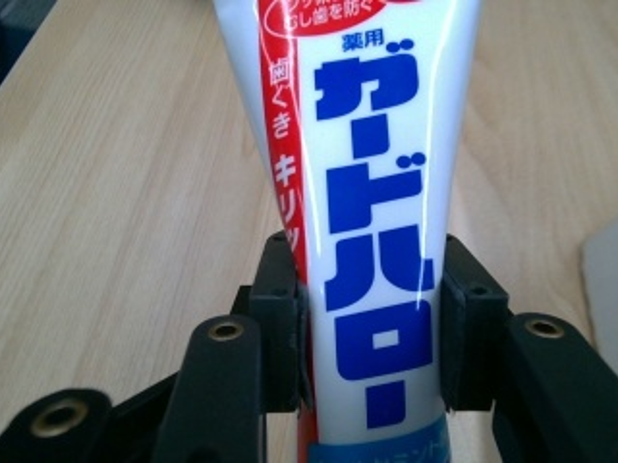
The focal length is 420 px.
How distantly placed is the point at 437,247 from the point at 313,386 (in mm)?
36

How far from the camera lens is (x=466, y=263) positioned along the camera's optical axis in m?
0.083

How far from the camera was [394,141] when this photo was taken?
2.97 inches

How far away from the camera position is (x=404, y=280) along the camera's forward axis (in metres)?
0.079

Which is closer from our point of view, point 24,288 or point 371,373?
point 371,373

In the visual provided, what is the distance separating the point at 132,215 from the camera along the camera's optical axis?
18.4cm

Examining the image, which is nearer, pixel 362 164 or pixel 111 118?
pixel 362 164

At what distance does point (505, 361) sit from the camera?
2.75 inches

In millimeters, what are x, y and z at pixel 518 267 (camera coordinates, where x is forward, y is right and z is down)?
(191, 98, 17)

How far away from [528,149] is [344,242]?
0.192m

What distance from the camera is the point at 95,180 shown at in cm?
19.0

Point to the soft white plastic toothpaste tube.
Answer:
(369,240)

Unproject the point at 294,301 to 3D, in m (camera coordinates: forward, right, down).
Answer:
(0.073, -0.002, 0.012)

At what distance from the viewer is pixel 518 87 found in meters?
0.248

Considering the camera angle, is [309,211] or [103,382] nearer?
[309,211]

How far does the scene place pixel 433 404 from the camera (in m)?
0.083

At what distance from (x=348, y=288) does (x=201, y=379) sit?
1.27 inches

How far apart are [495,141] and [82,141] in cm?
21.0
